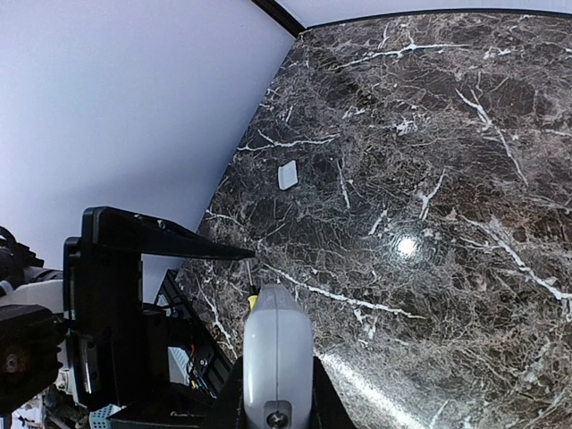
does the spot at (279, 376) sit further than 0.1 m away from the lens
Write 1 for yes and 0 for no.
0
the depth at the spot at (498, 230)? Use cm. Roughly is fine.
27
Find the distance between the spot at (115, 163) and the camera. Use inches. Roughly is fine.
23
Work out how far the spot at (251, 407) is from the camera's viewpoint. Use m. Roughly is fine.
0.06
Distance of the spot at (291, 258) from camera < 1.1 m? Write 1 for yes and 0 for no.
1
